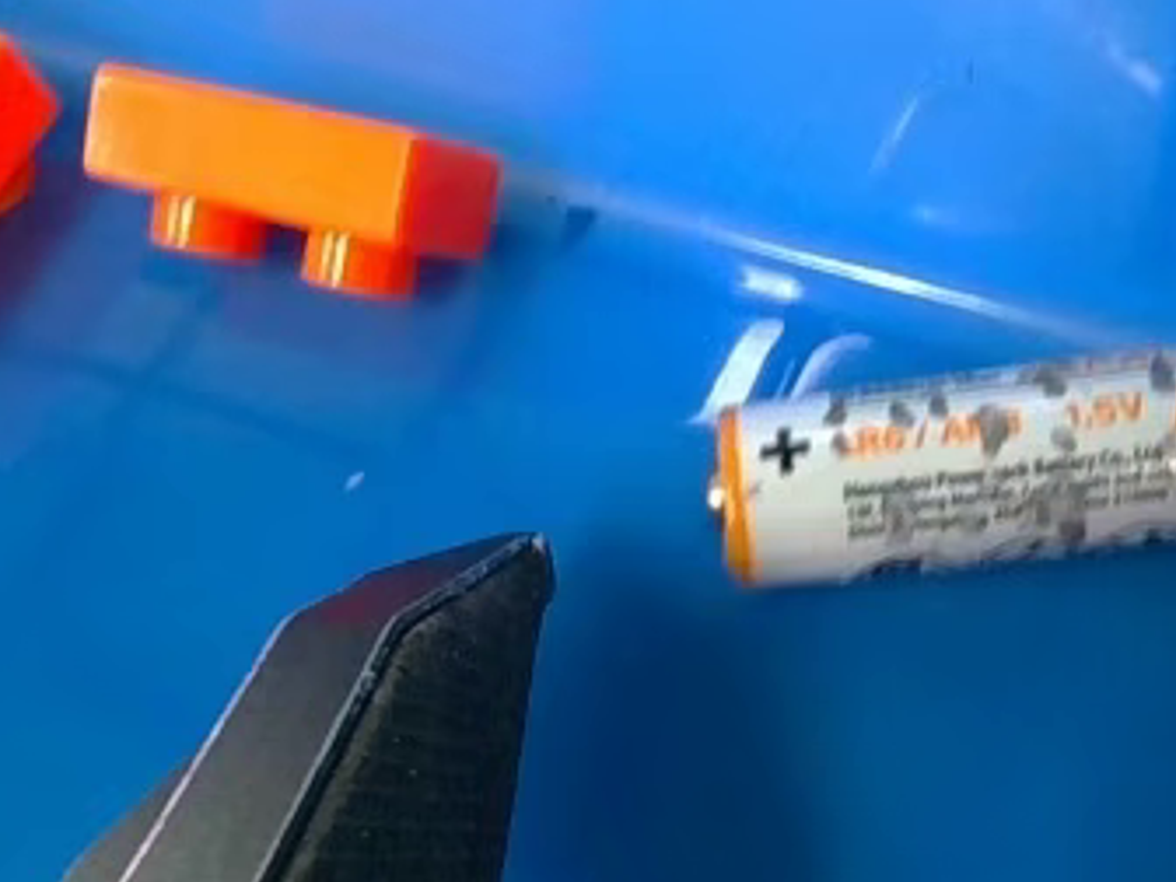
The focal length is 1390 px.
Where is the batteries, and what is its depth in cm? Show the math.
Location: (1048, 460)
Opposite edges: (1039, 365), (1061, 553)
Apparent size = √((1061 - 1039)² + (553 - 365)²) = 189 px
Physical size ≈ 1.4 cm
Depth = focal length × physical size / apparent size = 1390 × 1.4 / 189 = 10.3 cm
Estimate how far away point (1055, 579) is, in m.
0.105
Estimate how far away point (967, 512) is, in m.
0.098
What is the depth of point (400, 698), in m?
0.073
